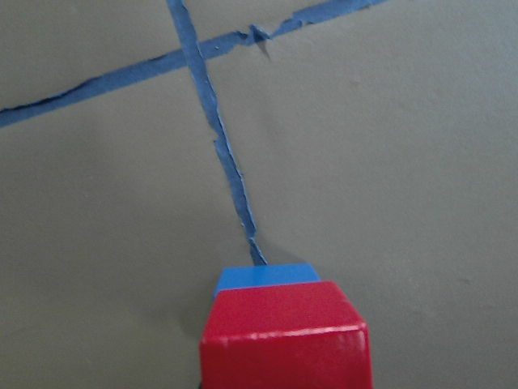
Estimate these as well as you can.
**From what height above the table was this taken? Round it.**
21cm.

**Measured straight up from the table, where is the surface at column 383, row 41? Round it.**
0cm.

